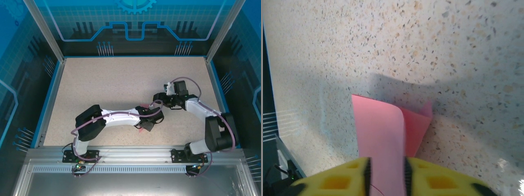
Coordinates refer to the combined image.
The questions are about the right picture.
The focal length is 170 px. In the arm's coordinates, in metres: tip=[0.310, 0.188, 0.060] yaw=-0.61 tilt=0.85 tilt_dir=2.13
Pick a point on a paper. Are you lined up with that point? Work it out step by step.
Paper: at (378, 127)
Where the gripper would land if it went straight down: (437, 140)
Offset right in the picture ≈ -0.057 m
Offset up in the picture ≈ 0.000 m
Picture right, in the arm's axes = (cos(yaw), sin(yaw)) = (cos(-0.61), sin(-0.61)) = (0.820, -0.573)
Picture up, in the arm's axes = (-sin(yaw), cos(yaw)) = (0.573, 0.820)
Move = offset right × picture right + offset up × picture up = -0.057 × (0.820, -0.573) + 0.000 × (0.573, 0.820) = (-0.047, 0.033) m
Goal = tip + move = (0.310, 0.188) + (-0.047, 0.033) = (0.263, 0.221) m
Length of the move = √((-0.047)² + 0.033²) = 0.057 m
Lined up (within 0.02 m)? 0.057 ≥ 0.02, so no
